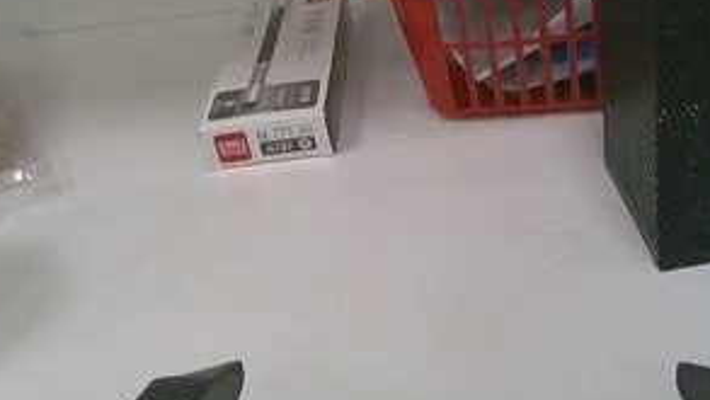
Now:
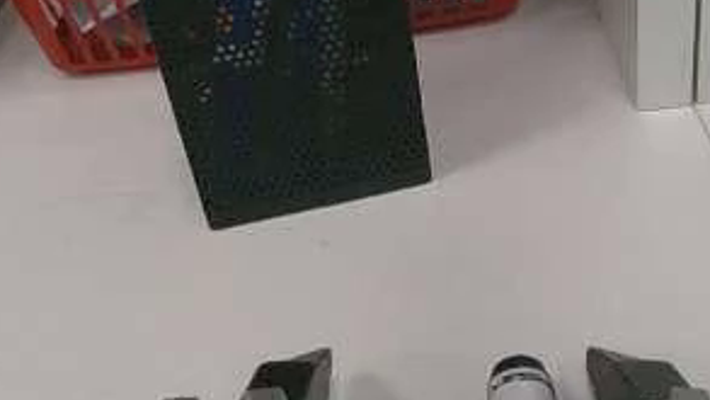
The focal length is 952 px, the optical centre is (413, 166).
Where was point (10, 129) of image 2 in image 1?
[413, 168]
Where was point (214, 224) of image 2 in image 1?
[662, 267]
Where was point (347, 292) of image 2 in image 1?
out of view
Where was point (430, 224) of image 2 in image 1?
out of view
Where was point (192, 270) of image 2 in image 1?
[655, 308]
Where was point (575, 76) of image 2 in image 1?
out of view
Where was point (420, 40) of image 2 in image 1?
out of view
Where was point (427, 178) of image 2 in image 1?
out of view
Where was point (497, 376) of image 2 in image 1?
out of view
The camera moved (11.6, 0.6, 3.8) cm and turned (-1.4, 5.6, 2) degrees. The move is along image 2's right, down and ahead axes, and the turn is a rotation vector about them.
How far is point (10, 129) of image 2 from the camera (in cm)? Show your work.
Match in image 1: (413, 168)
Lens distortion: small
Without the rotation = (413, 168) rotated by (1.4, -5.6, -2) degrees = (319, 146)
Parallax in x = 319 − 10 = 309 px
Pixels from centre = 319 − 413 = -94 px
Depth = (focal length × move right − pixels from centre × move ahead) / parallax = (952 × 11.6 − (-94) × 3.8) / 309 = (11043.2 − (-357.2)) / 309 = 11400.4 / 309 = 36.9 cm
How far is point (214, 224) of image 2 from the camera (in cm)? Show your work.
Match in image 1: (662, 267)
Lens distortion: small
Without the rotation = (662, 267) rotated by (1.4, -5.6, -2) degrees = (567, 235)
Parallax in x = 567 − 214 = 353 px
Pixels from centre = 567 − 413 = 154 px
Depth = (focal length × move right − pixels from centre × move ahead) / parallax = (952 × 11.6 − 154 × 3.8) / 353 = (11043.2 − 585.2) / 353 = 10458 / 353 = 29.6 cm
